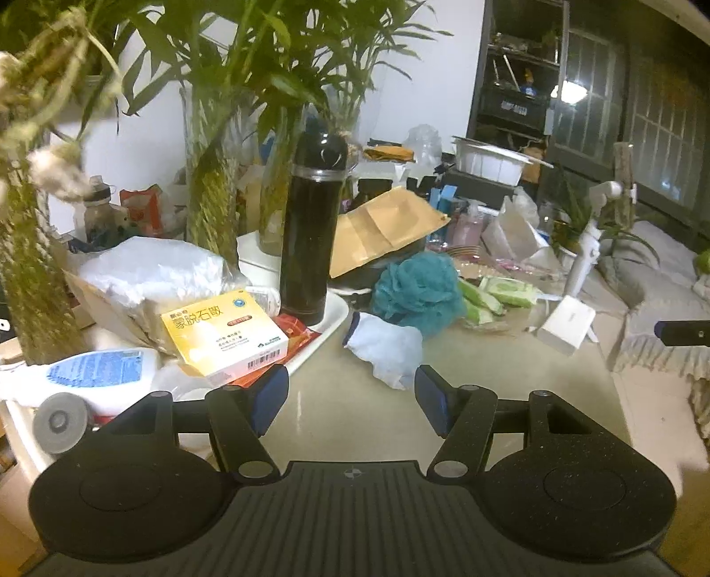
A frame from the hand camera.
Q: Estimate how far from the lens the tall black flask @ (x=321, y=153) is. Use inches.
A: 13.2 in
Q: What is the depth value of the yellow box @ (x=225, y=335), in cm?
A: 32.2 cm
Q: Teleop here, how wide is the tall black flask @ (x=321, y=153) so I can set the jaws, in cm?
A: 6.1 cm
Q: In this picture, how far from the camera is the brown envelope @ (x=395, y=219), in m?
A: 0.515 m
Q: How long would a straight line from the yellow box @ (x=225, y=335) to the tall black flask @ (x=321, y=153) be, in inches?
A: 8.7 in
